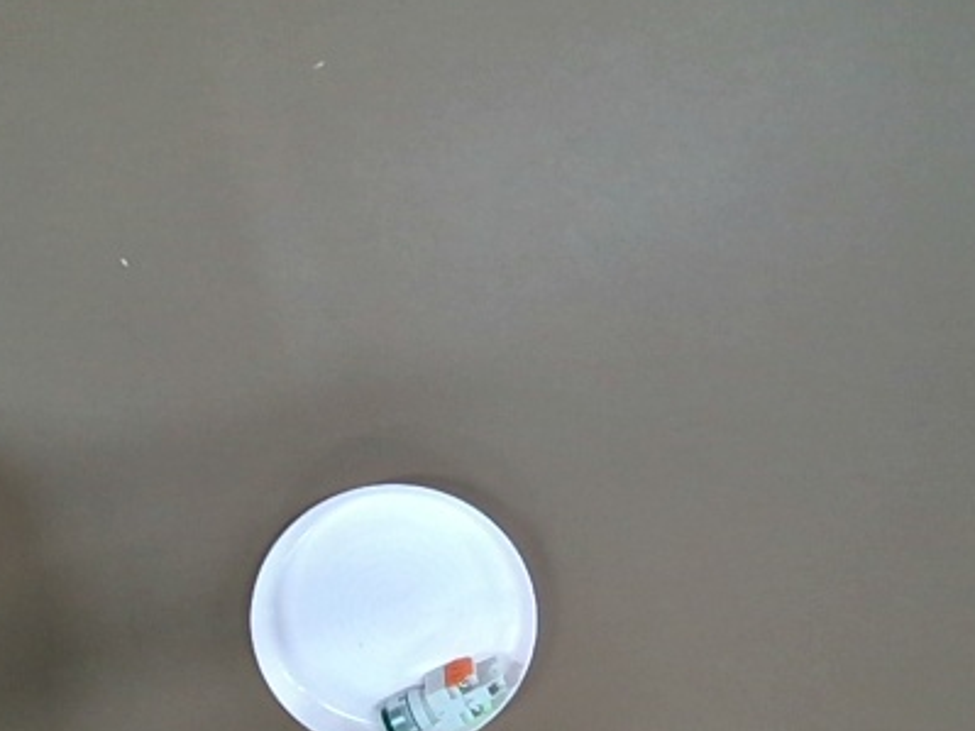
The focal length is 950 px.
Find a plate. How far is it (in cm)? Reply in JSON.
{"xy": [389, 580], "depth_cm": 62.0}
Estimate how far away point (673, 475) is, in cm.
61.5
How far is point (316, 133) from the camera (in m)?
0.57
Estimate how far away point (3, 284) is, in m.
0.58
